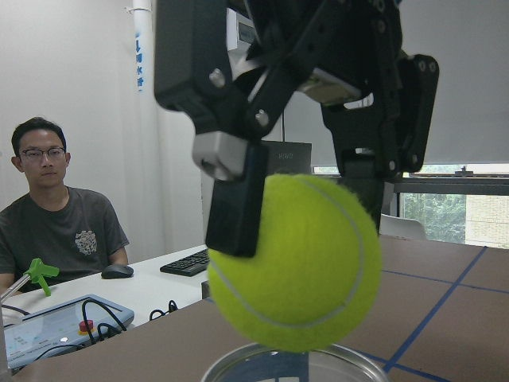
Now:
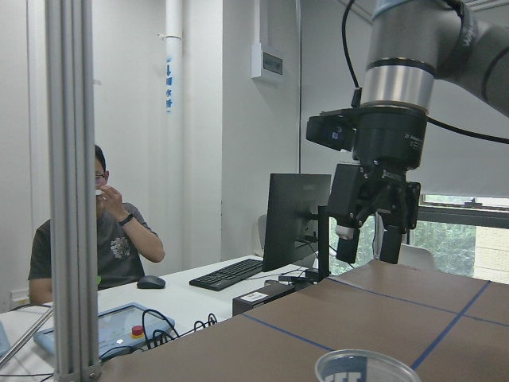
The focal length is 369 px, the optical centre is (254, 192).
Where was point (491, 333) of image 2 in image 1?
[492, 303]
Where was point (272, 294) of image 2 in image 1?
hidden
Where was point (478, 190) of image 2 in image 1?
[470, 157]
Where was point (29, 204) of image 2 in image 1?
out of view
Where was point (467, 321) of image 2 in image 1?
[463, 291]
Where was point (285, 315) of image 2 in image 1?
hidden
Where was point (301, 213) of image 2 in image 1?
hidden
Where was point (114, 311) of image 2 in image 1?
[64, 306]
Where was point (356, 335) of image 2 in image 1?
hidden
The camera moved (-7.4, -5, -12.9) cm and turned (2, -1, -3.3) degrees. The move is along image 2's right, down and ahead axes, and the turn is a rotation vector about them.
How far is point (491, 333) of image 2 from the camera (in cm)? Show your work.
Same point in image 1: (492, 303)
Lens distortion: small
Corrected for the turn = (492, 303) rotated by (-2, 1, 3.3) degrees = (497, 333)
Disparity in x = 497 - 491 = 6 px, too small to triangulate
Depth: about 84.1 cm
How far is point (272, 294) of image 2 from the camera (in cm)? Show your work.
Same point in image 1: hidden, so can't triangulate
Depth: about 108.7 cm
